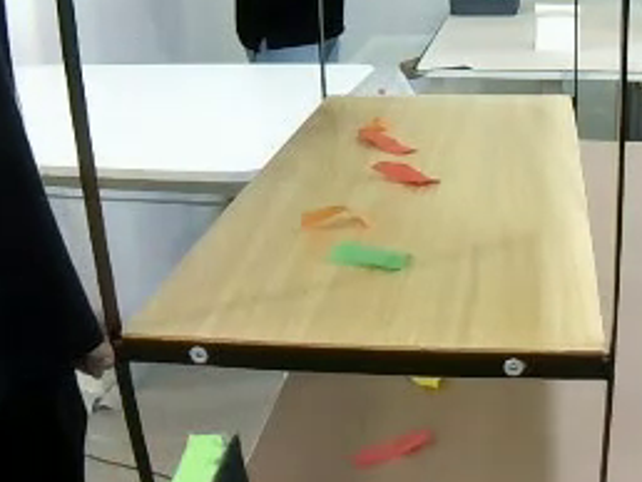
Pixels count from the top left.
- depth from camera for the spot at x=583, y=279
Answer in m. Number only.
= 0.386
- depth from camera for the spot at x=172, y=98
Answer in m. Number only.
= 1.432
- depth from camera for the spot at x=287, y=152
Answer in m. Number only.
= 0.575
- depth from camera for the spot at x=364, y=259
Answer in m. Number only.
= 0.421
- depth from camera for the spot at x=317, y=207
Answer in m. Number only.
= 0.488
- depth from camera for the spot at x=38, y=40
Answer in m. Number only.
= 1.913
